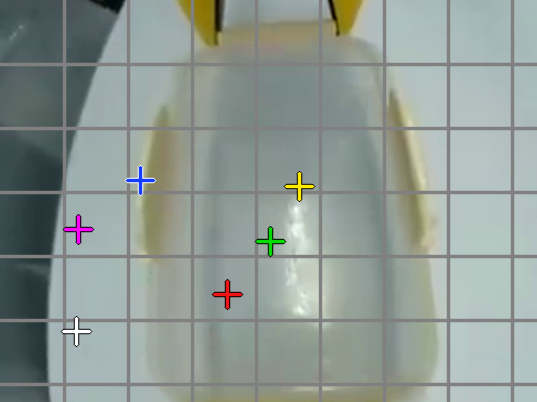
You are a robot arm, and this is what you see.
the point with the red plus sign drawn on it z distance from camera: 170 mm
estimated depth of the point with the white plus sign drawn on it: 206 mm
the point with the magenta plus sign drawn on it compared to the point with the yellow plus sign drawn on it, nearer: the point with the yellow plus sign drawn on it
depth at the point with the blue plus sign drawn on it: 237 mm
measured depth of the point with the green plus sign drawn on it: 178 mm
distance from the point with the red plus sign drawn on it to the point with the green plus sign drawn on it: 35 mm
